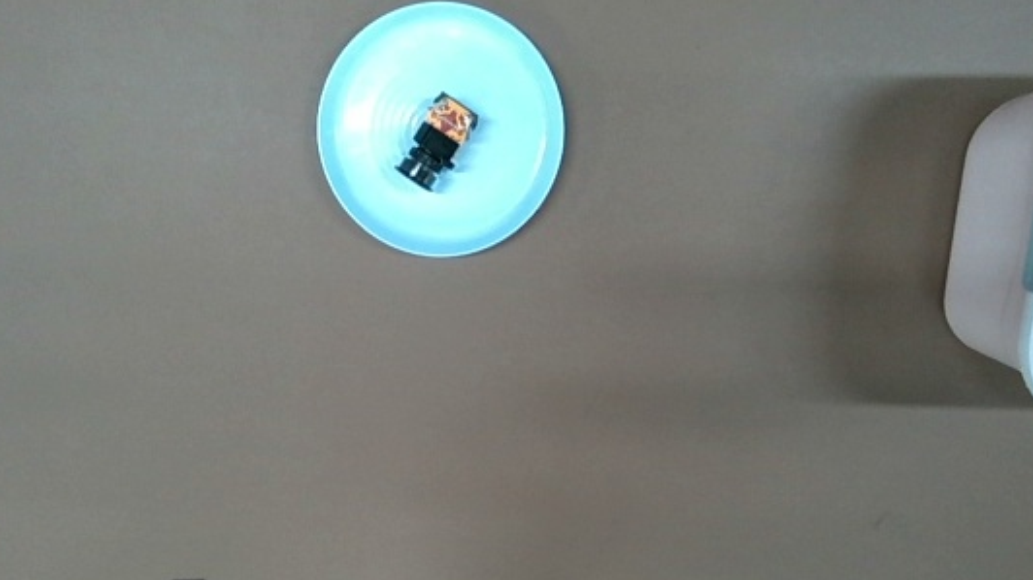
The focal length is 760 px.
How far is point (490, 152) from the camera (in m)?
0.582
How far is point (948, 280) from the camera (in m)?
0.581
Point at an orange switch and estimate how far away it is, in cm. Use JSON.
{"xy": [439, 138], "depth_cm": 55.6}
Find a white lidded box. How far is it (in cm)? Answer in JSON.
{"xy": [1016, 288], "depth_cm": 48.5}
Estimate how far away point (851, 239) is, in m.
0.592
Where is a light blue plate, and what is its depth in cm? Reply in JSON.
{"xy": [519, 193], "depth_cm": 58.6}
